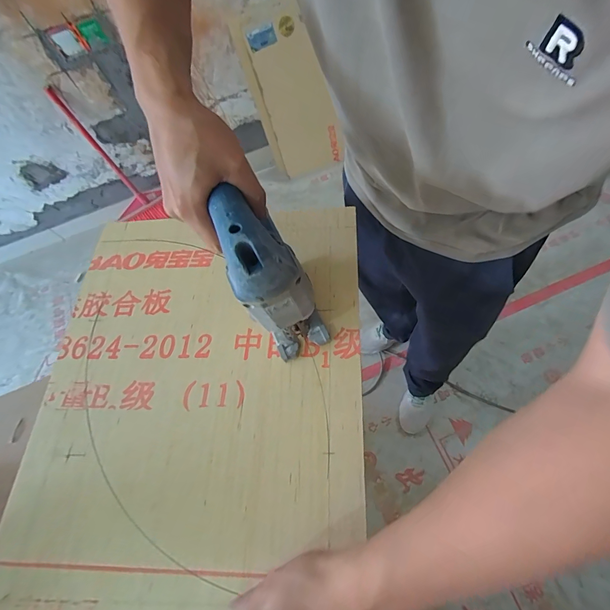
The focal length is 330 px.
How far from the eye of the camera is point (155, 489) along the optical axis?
39.4 centimetres

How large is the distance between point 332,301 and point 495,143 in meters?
0.268

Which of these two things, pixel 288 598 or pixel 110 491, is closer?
pixel 288 598

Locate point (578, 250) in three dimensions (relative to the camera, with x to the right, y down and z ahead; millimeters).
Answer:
(1000, -198, 1103)

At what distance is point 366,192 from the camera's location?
538mm

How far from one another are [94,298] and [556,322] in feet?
4.325

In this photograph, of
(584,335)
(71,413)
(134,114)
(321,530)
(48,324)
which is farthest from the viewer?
(48,324)

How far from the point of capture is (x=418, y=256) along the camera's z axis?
20.71 inches

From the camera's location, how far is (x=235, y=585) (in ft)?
1.108

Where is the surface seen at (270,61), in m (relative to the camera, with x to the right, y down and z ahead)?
(-0.161, -1.248, 1.762)

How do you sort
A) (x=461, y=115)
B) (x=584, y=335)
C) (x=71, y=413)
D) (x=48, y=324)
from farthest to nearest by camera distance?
(x=48, y=324) > (x=584, y=335) > (x=71, y=413) > (x=461, y=115)

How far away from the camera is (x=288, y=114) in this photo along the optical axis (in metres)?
1.904

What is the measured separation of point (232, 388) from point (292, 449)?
0.109 m

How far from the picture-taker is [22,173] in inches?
55.51

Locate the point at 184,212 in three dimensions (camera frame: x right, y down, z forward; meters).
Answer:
(-0.099, -0.077, 0.294)

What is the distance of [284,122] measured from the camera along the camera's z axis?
6.252ft

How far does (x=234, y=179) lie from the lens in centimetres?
29.6

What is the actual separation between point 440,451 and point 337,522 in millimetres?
838

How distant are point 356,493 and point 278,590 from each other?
119mm

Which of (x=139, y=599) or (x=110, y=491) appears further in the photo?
(x=110, y=491)

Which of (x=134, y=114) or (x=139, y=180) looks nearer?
(x=134, y=114)

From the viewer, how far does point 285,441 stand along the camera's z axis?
1.277 feet

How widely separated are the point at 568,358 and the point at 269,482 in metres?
1.104
